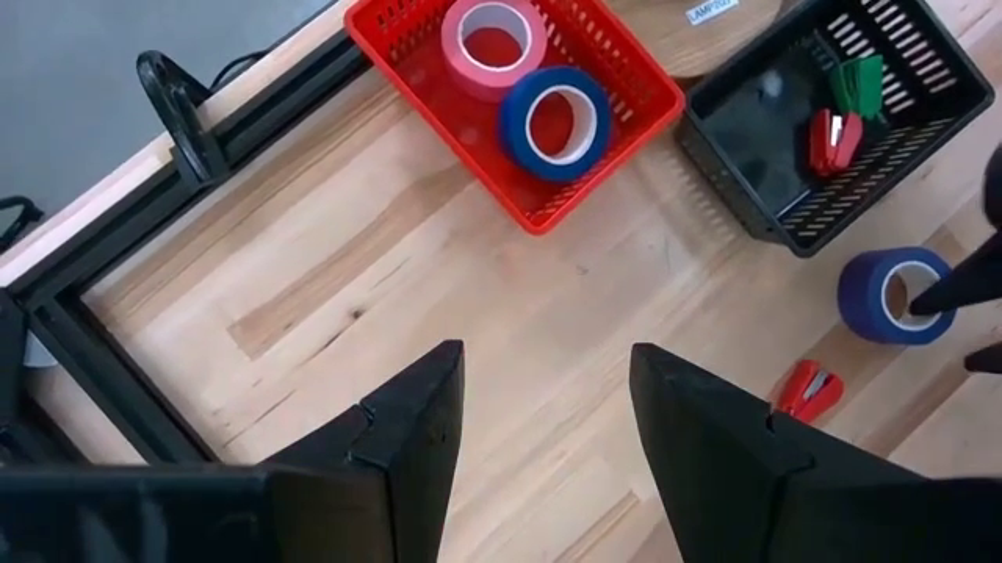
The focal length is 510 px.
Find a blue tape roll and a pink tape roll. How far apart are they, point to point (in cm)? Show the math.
Blue tape roll: at (561, 166), depth ≈ 29.1 cm
Pink tape roll: at (495, 78), depth ≈ 29.4 cm
Gap in the image plane ≈ 6.4 cm
Depth gap = 29.4 − 29.1 = 0.3 cm
Total distance = √(gap in the image plane² + depth gap²) = √(6.4² + 0.3²) = 6.4 cm
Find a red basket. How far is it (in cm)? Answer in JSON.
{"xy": [395, 25], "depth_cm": 28.6}
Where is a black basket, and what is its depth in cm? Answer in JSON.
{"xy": [742, 130], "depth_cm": 32.9}
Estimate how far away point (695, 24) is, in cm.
29.8
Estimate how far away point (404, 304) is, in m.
0.309
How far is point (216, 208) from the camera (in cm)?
30.2
